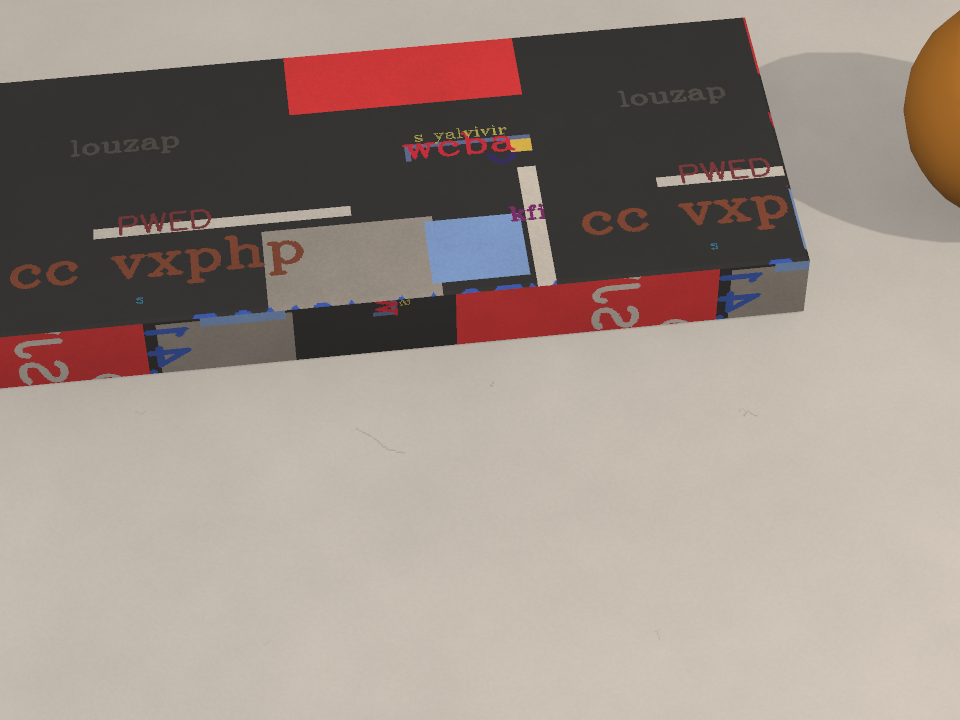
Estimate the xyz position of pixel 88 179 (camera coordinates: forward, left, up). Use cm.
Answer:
(69.6, 10.0, 4.6)

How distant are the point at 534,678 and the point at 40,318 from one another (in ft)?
0.497

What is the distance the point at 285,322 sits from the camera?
0.671 meters

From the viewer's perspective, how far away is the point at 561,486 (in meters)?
0.658

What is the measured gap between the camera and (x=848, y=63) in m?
0.751

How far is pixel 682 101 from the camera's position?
71.2 cm

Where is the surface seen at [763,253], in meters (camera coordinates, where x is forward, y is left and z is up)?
(0.678, -0.070, 0.026)

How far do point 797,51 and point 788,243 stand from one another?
94 mm

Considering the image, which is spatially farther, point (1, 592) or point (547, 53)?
point (547, 53)

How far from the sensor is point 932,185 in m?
0.706

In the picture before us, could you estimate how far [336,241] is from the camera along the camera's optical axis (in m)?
0.682

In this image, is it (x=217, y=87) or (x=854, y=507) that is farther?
(x=217, y=87)

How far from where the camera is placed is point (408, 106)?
712mm

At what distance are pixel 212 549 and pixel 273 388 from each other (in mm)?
51

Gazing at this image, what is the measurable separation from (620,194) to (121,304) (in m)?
0.128

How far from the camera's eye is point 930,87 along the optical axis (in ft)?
2.250

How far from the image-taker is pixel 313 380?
26.75 inches

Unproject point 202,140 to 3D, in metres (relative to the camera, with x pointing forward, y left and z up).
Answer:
(0.705, 0.071, 0.057)

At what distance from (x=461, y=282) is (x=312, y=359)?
4.3 cm

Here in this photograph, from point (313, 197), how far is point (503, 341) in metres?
0.060
